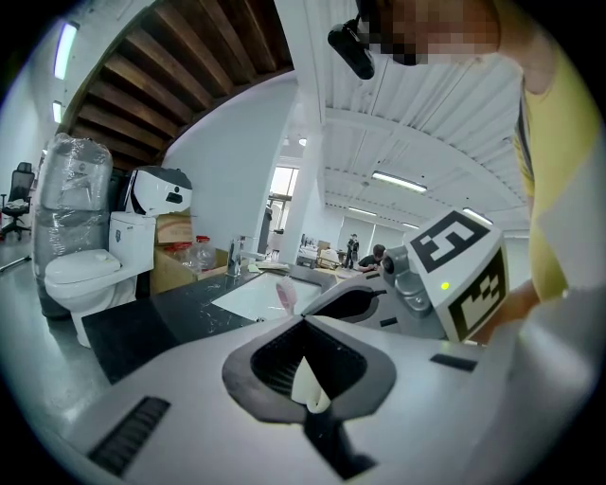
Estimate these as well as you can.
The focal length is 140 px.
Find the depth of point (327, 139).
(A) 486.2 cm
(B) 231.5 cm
(B) 231.5 cm
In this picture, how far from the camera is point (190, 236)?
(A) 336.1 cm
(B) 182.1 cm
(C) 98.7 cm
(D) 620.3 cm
(C) 98.7 cm
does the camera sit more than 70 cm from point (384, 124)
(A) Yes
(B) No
(A) Yes
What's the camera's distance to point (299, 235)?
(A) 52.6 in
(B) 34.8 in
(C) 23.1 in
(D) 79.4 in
(D) 79.4 in
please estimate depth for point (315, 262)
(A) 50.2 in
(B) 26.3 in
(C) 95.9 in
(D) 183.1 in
(C) 95.9 in
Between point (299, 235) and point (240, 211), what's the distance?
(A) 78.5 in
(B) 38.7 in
(B) 38.7 in
